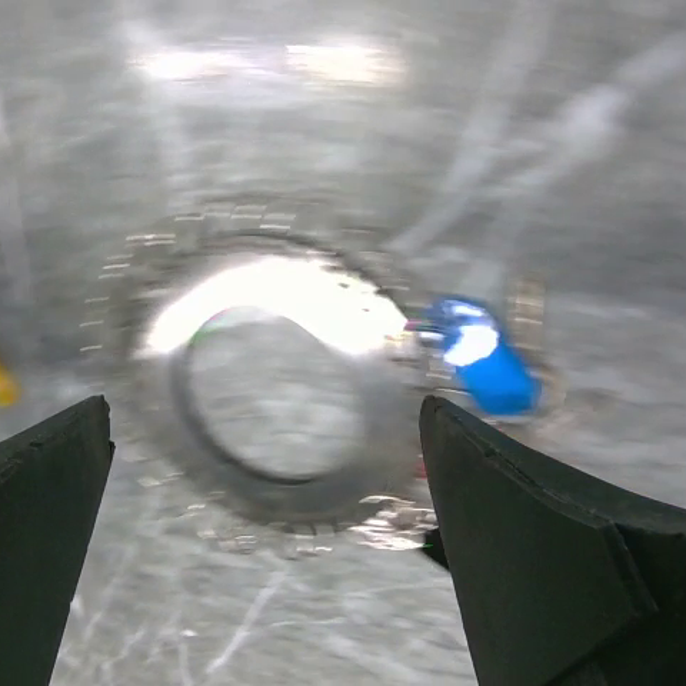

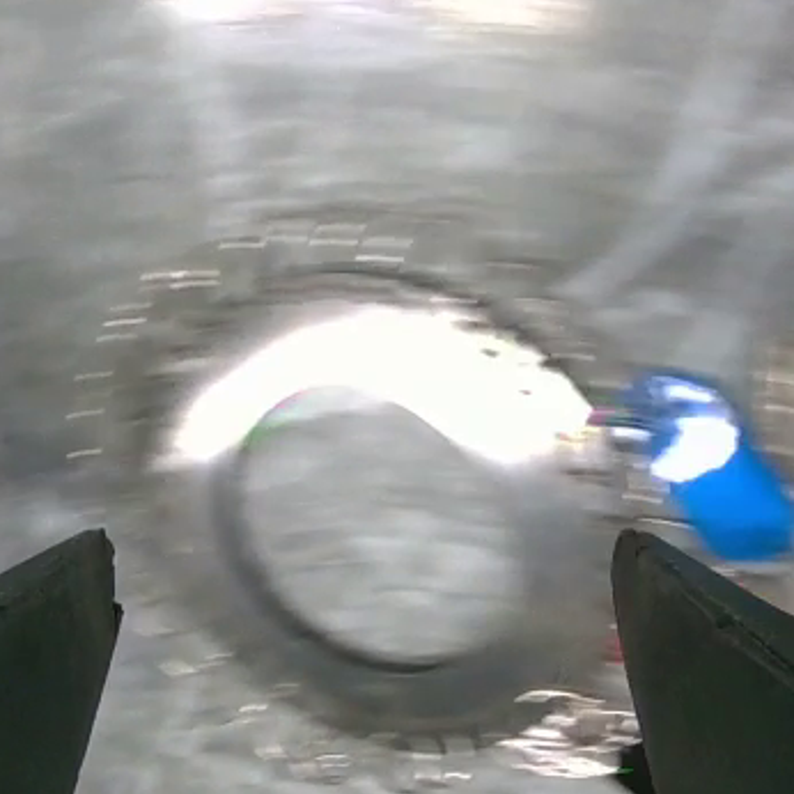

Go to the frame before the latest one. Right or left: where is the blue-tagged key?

right

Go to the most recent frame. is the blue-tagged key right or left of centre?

right

